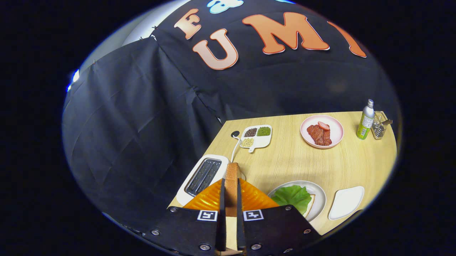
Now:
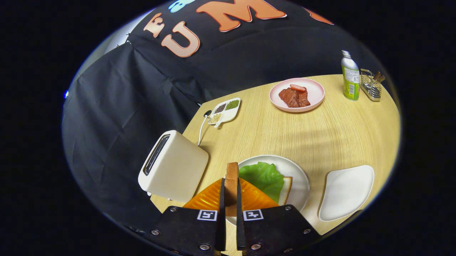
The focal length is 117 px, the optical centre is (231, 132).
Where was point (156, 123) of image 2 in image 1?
[174, 132]
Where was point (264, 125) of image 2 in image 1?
[295, 156]
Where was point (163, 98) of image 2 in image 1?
[184, 107]
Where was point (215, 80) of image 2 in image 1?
[242, 99]
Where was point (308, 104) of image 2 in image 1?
[330, 142]
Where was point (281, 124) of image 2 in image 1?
[309, 157]
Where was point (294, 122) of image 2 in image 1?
[318, 156]
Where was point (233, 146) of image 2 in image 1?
[269, 171]
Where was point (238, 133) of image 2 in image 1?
[272, 160]
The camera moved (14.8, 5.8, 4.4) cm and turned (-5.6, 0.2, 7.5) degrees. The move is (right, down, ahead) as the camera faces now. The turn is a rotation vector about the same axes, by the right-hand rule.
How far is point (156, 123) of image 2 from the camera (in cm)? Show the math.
Match in image 1: (174, 132)
Lens distortion: too large to triangulate
Estimated depth ≈ 81.2 cm
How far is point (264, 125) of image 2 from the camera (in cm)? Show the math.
Match in image 1: (295, 156)
Lens distortion: too large to triangulate
Estimated depth ≈ 35.8 cm
